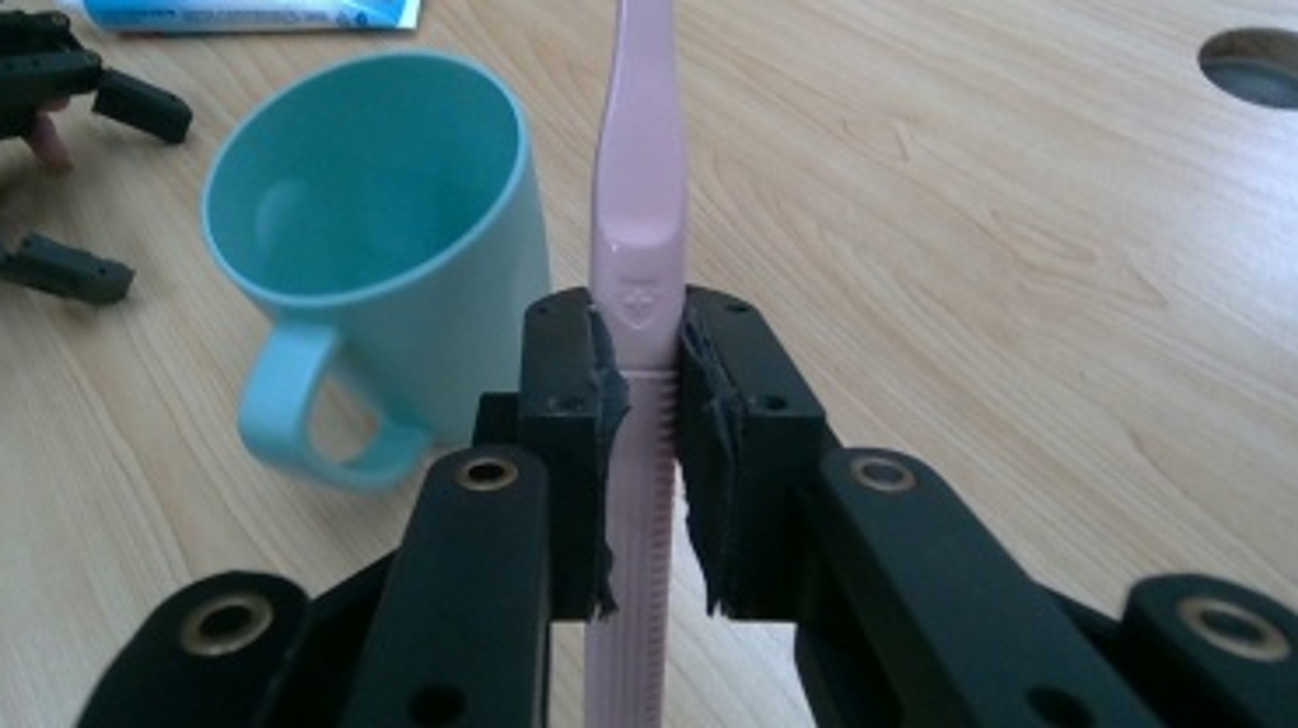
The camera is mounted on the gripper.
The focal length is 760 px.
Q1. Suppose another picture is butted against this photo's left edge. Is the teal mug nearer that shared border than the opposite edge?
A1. yes

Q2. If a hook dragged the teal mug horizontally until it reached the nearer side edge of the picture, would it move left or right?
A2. left

